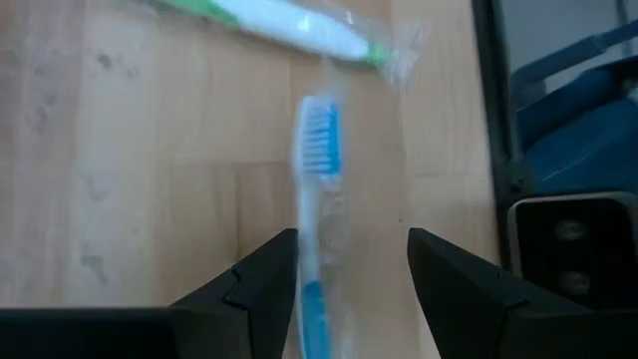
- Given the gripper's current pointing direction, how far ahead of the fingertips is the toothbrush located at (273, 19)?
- roughly 32 mm
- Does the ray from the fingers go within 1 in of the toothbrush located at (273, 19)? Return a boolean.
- false
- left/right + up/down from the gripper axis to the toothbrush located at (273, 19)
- 28 mm left; 71 mm up
